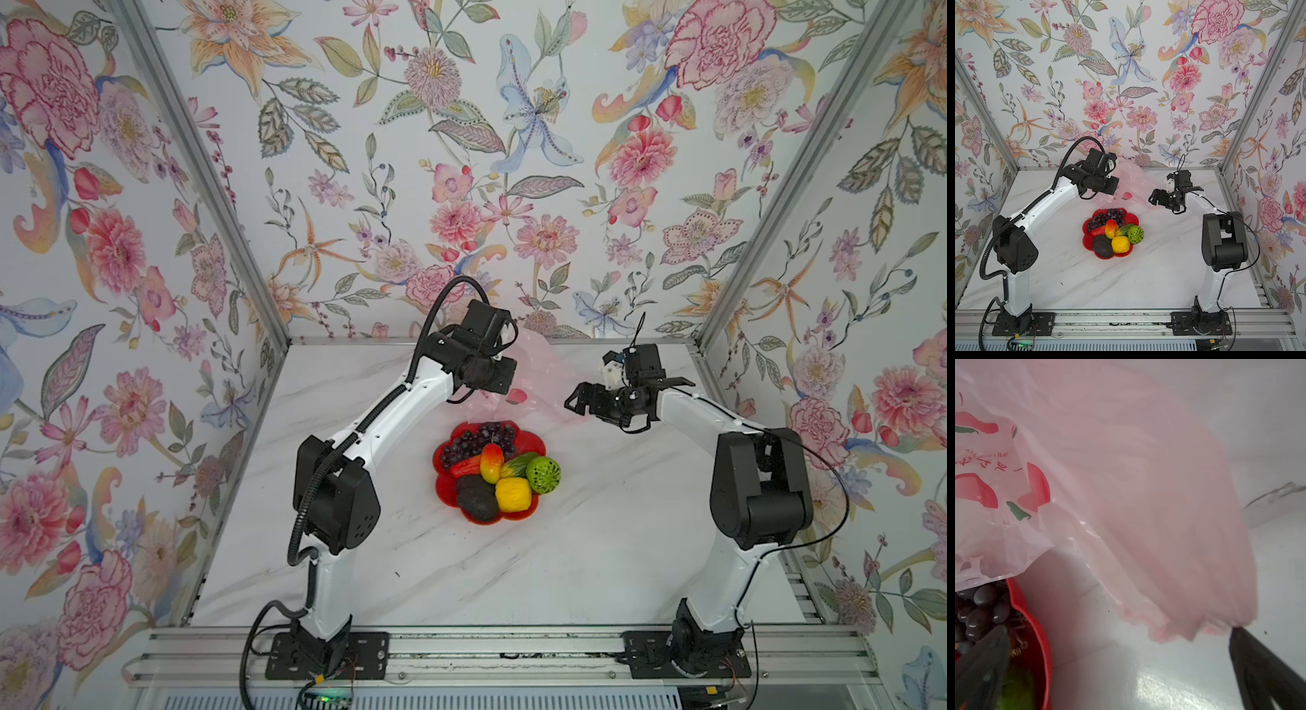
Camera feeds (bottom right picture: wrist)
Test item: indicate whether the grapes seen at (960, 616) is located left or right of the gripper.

left

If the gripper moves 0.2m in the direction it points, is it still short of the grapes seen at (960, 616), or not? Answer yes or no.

no

